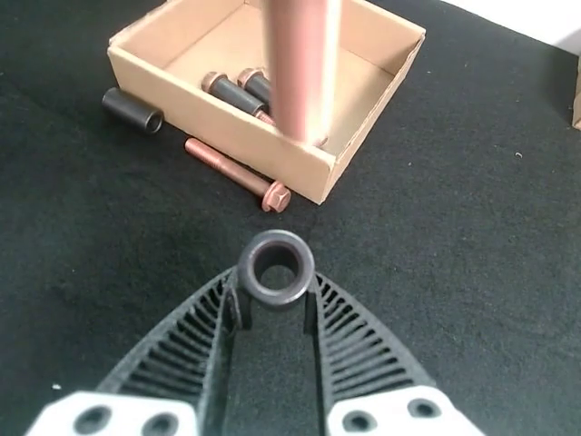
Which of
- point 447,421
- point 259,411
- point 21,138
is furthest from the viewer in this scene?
point 21,138

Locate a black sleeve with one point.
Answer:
(275,271)

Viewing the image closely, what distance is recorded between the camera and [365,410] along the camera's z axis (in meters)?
0.075

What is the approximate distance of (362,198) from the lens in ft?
0.859

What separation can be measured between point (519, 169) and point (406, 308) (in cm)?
14.9

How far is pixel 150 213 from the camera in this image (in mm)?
234

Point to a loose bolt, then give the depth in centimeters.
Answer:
(236, 170), 24.9 centimeters

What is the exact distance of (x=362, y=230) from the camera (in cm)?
24.9

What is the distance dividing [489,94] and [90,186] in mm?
304

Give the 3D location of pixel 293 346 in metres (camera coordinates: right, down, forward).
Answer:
(-0.004, 0.065, 0.207)

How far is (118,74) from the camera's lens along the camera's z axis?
0.257 m

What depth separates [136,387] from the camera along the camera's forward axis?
0.269 ft

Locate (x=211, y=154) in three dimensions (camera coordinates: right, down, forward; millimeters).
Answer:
(-56, -39, 253)

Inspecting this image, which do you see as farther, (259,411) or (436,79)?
(436,79)

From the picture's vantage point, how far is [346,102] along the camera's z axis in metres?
0.304

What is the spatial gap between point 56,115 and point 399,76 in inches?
8.99

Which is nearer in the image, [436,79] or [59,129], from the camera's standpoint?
[59,129]

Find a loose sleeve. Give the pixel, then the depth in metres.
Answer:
(132, 109), 0.255 metres

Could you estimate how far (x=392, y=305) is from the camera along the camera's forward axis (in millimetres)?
226

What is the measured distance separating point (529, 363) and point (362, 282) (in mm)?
98
